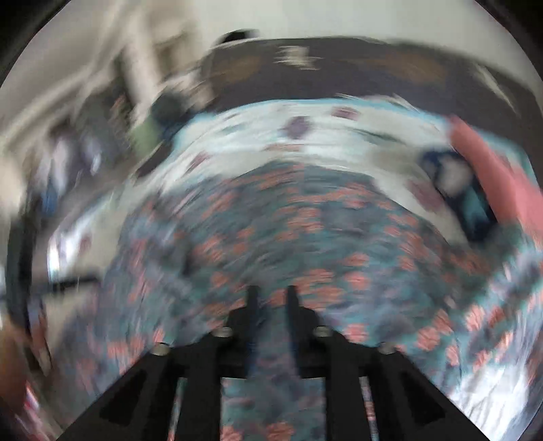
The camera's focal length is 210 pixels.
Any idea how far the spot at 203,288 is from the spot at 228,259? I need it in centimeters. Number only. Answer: 4.2
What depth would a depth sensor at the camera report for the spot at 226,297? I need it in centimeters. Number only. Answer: 18.0
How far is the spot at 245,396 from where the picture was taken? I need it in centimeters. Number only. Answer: 11.6
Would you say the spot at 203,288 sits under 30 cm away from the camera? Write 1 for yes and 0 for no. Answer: 1
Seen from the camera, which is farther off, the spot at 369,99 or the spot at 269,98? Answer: spot at 269,98
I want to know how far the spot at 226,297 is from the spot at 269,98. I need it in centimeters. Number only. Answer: 92.0
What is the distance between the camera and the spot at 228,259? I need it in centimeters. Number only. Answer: 21.7
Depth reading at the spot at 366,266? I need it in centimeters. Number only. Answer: 17.1
